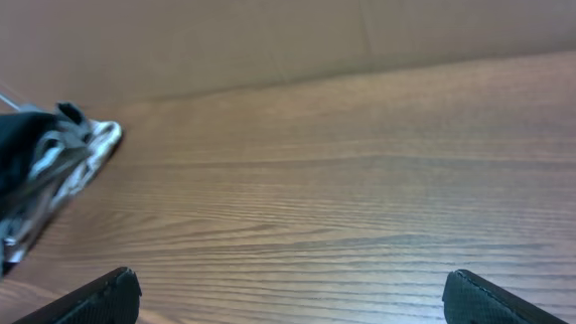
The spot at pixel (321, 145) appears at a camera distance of 44.2 cm.
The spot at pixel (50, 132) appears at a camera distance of 53.0 cm.
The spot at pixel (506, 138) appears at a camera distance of 35.4 cm.
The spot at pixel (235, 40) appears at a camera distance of 52.0 cm.
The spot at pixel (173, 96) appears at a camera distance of 65.6 cm.
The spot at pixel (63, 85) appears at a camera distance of 70.5 cm.
